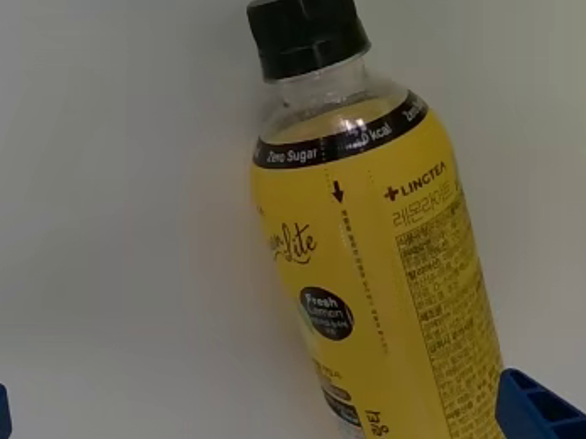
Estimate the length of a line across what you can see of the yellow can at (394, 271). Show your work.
Actual size ≈ 5.8 cm
Edges: (293, 302), (475, 247)
Apparent size = sqrt((475 - 293)^2 + (302 - 247)^2) = 190 px
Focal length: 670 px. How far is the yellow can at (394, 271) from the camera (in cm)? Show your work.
Distance from the camera = focal length * actual size / apparent size = 670 * 5.8 / 190 = 20.5 cm
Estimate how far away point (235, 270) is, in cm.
23.9
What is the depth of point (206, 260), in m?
0.23
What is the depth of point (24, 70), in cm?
19.7
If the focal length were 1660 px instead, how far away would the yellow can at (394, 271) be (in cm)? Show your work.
Distance from the camera = focal length * actual size / apparent size = 1660 * 5.8 / 190 = 50.7 cm
